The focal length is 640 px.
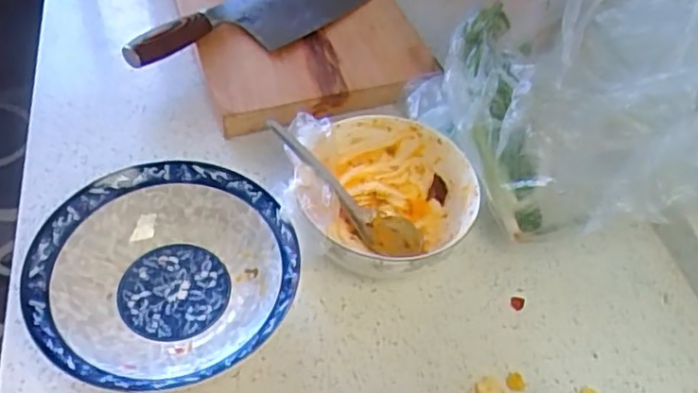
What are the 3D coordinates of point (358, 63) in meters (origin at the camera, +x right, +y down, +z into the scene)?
(0.011, -0.148, 0.707)

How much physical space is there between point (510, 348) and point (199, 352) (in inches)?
9.99

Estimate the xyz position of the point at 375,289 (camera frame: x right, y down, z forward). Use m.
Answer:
(0.023, 0.081, 0.552)

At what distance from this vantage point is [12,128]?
164.5 centimetres

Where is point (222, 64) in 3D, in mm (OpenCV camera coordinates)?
(-131, -137, 660)

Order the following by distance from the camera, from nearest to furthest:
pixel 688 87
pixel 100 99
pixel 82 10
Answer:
pixel 688 87, pixel 100 99, pixel 82 10

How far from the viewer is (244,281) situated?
1.722 ft

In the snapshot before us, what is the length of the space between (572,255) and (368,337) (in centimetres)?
21.0

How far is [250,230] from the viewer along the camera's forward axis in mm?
538

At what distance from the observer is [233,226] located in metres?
0.545

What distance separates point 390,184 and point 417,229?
0.055 meters

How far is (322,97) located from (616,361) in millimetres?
366

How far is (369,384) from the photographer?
0.501 metres

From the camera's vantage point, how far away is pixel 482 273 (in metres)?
0.575

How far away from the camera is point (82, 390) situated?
1.551 ft

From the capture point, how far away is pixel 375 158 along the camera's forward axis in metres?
0.605

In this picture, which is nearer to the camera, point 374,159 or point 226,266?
point 226,266

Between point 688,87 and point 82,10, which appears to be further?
point 82,10

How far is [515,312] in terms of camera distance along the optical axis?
1.801ft

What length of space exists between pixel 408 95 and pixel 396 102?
1.4cm

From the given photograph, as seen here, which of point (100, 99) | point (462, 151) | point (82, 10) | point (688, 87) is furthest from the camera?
point (82, 10)

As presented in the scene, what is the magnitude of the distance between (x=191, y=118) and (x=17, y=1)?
90.4 centimetres

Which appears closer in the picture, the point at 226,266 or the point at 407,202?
the point at 226,266
